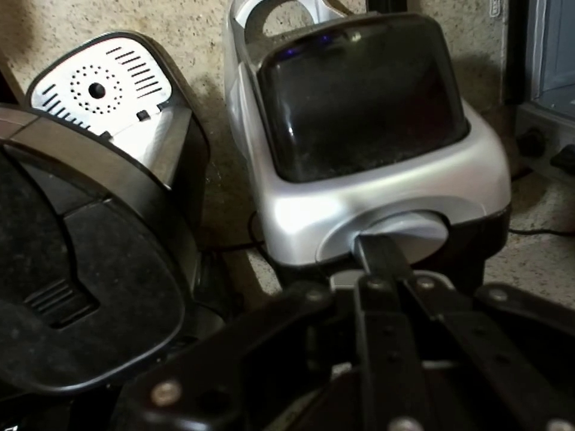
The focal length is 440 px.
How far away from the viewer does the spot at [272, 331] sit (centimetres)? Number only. 10.4
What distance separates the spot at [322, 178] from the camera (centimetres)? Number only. 17.7
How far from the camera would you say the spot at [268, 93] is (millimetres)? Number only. 180
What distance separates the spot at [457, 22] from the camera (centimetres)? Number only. 54.1
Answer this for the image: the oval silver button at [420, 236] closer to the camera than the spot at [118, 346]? Yes
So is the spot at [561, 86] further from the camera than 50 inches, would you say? No
